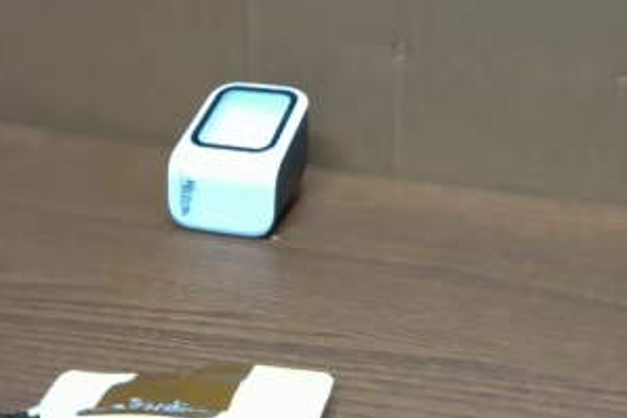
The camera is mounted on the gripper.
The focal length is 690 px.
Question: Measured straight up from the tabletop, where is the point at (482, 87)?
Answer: 3.7in.

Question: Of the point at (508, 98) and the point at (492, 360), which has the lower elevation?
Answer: The point at (492, 360).

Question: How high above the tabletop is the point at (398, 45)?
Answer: 4.9in.

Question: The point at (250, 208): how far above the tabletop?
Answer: 1.0in.

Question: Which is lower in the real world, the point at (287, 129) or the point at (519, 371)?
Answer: The point at (519, 371).

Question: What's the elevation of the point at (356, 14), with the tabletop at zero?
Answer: 5.8in.

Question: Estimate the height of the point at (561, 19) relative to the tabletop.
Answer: 6.2in.

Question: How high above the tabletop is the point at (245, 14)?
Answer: 5.5in.

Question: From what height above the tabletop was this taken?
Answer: 10.1in.

